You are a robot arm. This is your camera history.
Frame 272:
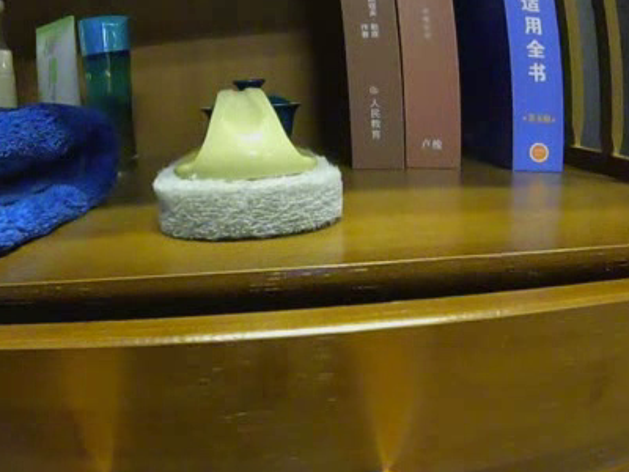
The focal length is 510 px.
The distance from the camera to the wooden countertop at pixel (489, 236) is 17 cm.
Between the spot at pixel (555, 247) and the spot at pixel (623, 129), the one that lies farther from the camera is the spot at pixel (623, 129).
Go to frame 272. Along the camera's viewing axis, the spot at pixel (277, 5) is 45 cm out.
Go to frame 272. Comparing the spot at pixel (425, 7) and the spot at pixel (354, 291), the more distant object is the spot at pixel (425, 7).
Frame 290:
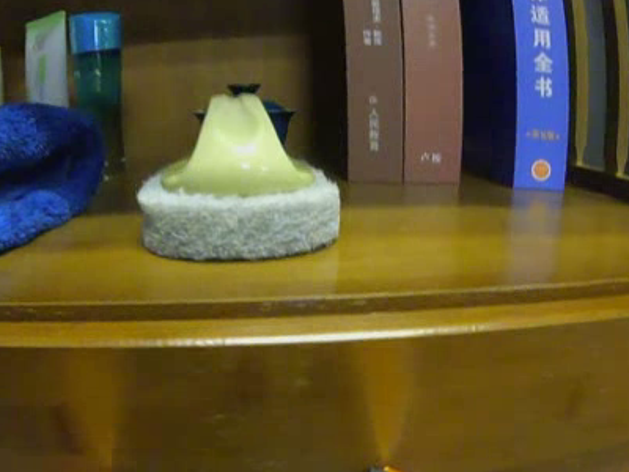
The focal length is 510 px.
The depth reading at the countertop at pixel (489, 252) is 18 cm.
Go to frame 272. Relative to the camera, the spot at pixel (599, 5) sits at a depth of 29 cm.
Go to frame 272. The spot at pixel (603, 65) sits 31 cm from the camera.
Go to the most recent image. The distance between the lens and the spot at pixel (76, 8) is 41 cm.
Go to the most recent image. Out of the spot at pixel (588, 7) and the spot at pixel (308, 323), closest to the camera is the spot at pixel (308, 323).
